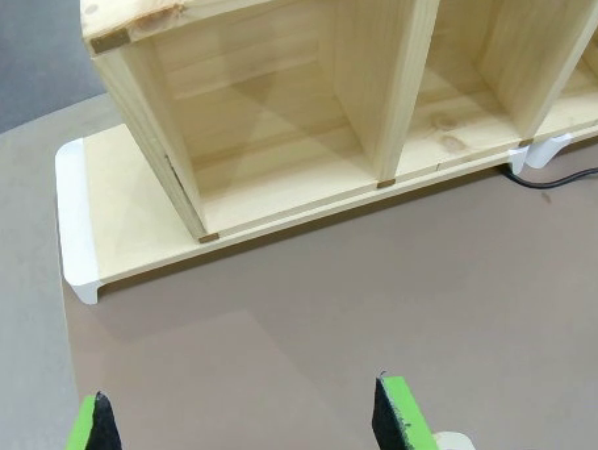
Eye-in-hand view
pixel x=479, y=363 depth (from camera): 47 cm
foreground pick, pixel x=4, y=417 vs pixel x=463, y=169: pixel x=463, y=169
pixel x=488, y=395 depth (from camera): 46 cm
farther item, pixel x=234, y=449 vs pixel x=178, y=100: pixel x=178, y=100
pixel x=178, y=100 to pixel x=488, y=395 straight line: 48 cm
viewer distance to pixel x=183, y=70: 51 cm
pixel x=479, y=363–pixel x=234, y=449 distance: 27 cm
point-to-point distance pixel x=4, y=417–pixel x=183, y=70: 124 cm
